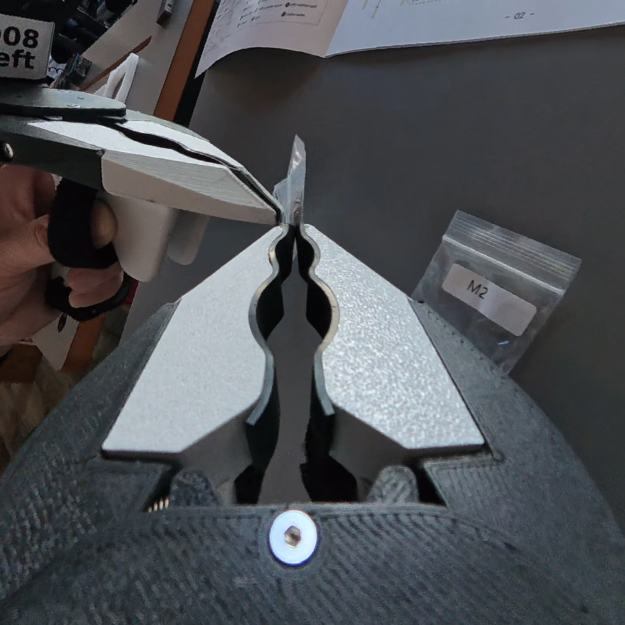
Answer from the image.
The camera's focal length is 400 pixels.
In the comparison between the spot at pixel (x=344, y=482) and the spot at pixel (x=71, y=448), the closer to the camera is the spot at pixel (x=71, y=448).
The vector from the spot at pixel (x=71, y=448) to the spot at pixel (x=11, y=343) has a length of 19.9 cm.
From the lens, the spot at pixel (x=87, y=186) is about 15.3 cm away.
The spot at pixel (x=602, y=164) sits 11.3 cm from the camera.
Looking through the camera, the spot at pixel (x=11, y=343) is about 21.9 cm away.
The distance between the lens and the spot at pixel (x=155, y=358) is 8.2 cm.
